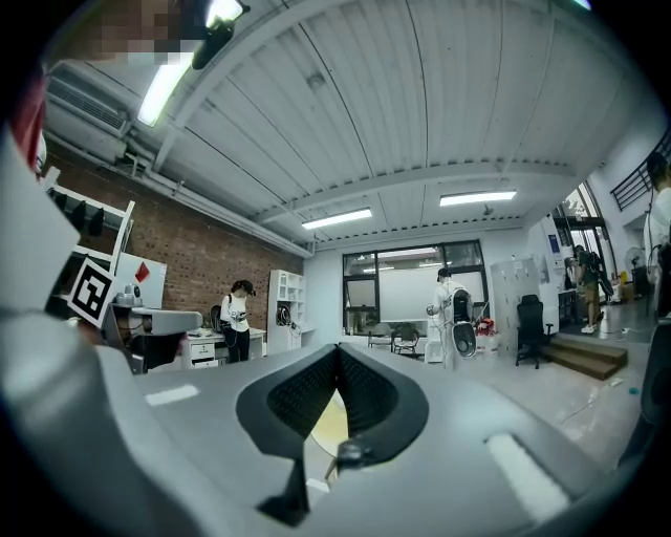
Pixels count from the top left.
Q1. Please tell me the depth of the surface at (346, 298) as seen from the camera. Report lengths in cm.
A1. Around 411 centimetres.

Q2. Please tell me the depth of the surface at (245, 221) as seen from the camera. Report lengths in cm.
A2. Around 240 centimetres.

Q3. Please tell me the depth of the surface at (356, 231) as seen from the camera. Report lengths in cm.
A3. Around 370 centimetres.

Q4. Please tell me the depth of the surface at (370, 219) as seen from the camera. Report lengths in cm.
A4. Around 314 centimetres.

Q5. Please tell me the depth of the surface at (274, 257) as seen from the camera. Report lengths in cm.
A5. Around 346 centimetres.

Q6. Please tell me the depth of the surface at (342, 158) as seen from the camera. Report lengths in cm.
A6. Around 169 centimetres.

